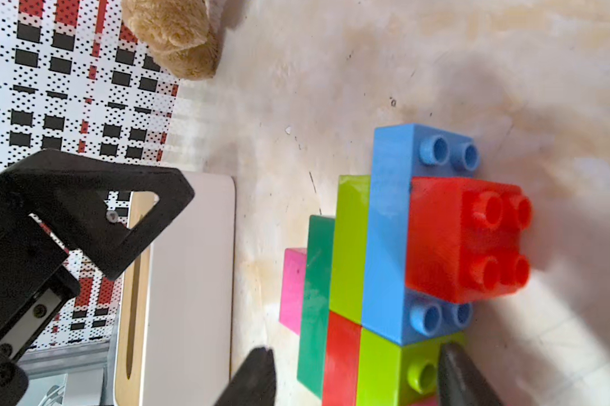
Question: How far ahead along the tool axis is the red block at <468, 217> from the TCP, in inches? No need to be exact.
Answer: I'd say 1 in.

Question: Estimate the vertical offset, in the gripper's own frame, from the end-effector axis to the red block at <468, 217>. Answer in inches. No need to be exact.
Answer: Move 1 in up.

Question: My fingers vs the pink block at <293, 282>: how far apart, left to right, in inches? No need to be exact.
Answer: Just about 1 in left.

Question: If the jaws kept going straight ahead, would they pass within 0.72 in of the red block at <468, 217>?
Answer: No.

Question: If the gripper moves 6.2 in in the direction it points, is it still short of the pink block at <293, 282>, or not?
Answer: No.

